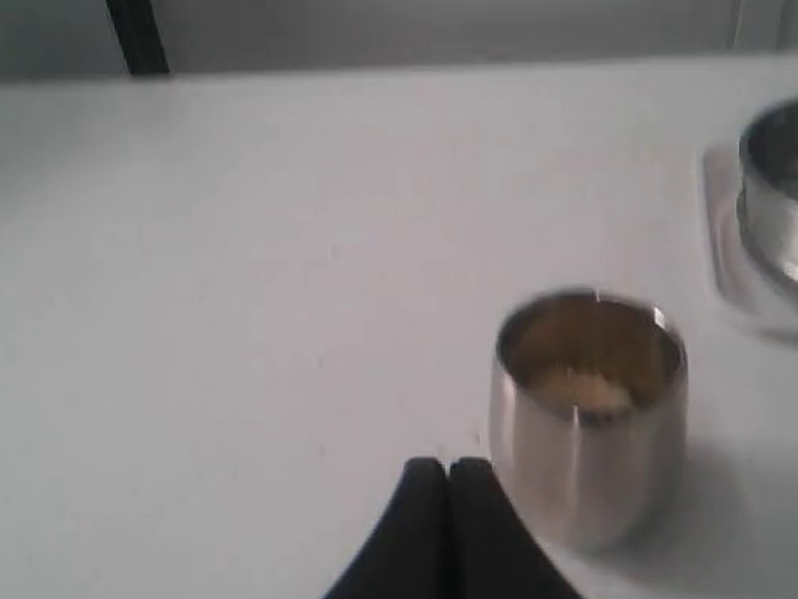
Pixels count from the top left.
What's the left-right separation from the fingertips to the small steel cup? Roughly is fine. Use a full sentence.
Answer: The lateral shift required before the jaws line up with the small steel cup is 48 mm to the right.
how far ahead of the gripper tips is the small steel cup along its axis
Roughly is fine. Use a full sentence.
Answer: In the pointing direction, the distance still to close between the jaws and the small steel cup is 119 mm.
